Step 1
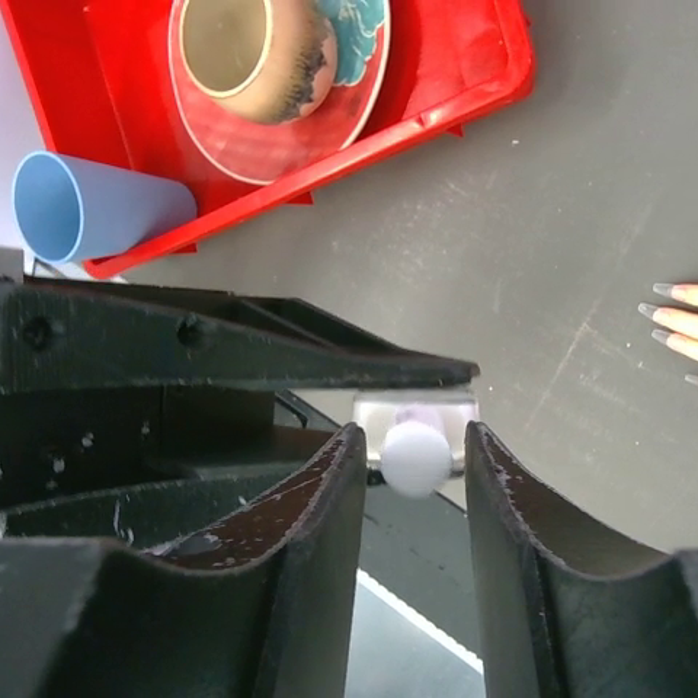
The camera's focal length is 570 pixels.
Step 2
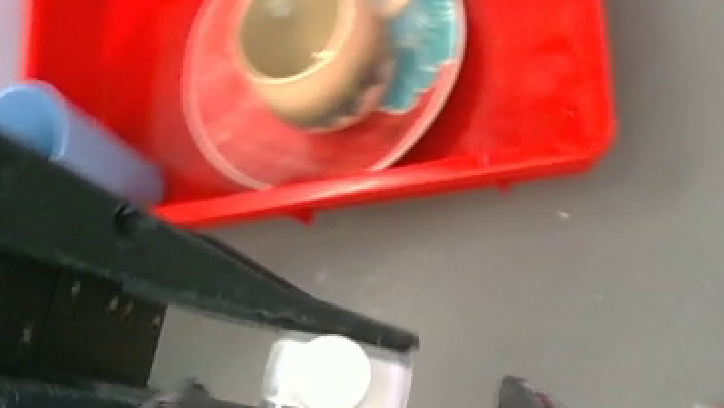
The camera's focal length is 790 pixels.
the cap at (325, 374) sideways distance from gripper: 0.8 cm left
